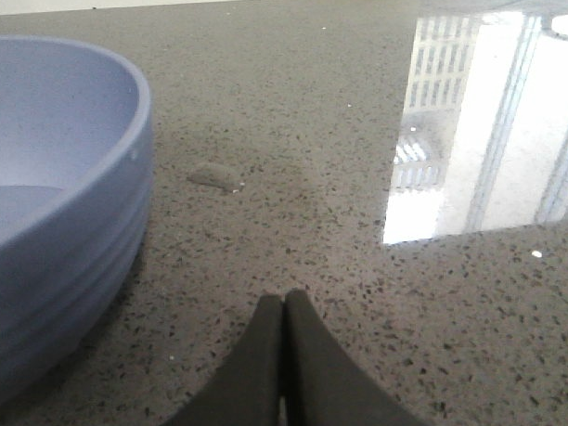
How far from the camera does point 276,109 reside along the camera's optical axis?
0.945 feet

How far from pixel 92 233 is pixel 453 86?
27.1 cm

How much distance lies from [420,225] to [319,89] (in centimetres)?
15.0

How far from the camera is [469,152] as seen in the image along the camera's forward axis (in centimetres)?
24.3

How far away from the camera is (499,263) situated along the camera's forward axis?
177mm

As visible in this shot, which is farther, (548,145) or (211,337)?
(548,145)

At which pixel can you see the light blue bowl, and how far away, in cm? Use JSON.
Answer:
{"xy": [51, 203], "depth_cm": 10.3}

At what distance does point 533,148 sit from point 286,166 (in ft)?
0.439

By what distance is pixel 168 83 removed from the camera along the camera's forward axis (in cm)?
32.3

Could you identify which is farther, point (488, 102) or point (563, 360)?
point (488, 102)

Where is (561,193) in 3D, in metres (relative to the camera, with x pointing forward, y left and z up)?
(0.213, -0.130, 0.009)

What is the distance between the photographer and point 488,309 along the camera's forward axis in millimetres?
160

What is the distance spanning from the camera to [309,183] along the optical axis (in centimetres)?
22.2

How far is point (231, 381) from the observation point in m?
0.076

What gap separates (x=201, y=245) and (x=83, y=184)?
84 millimetres

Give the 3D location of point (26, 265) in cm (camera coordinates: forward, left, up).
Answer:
(10.2, 5.7, -1.2)

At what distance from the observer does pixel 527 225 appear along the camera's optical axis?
0.195 meters

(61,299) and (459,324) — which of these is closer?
(61,299)
